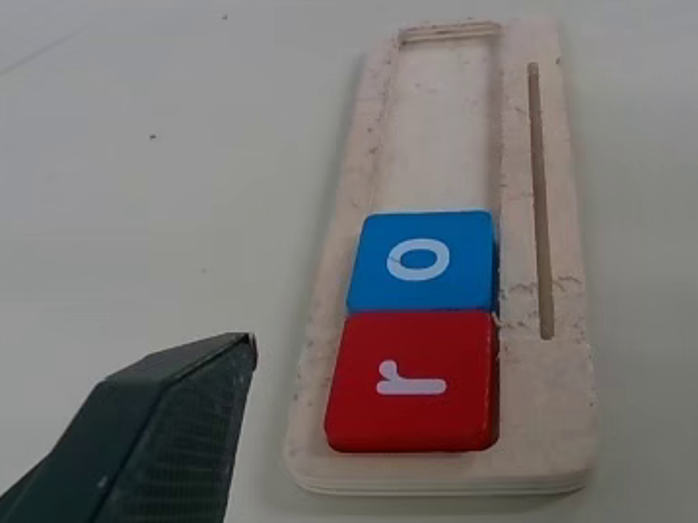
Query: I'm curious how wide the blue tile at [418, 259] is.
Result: 1.2 in
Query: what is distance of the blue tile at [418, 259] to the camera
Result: 6.9 in
